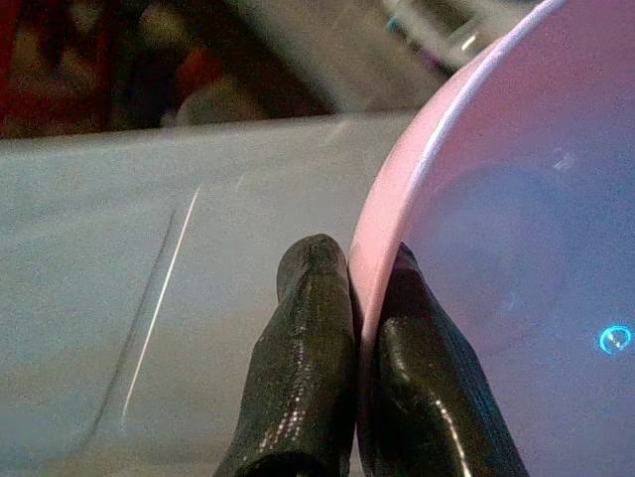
Order pixel (377, 414) and pixel (505, 340) by distance to the camera: which is closest?
1: pixel (505, 340)
2: pixel (377, 414)
2: pixel (377, 414)
what is distance of pixel (58, 62) to the camera
1: 862 millimetres
2: 1860 millimetres
3: 4015 millimetres
1: 862 millimetres
What distance is pixel (552, 158) from the camera at?
1: 30 millimetres
2: 123 millimetres
3: 48 millimetres
4: 77 millimetres
2: 123 millimetres
how far away is pixel (75, 55) from the camera in this shot
1: 891 millimetres
2: 1536 millimetres
1: 891 millimetres
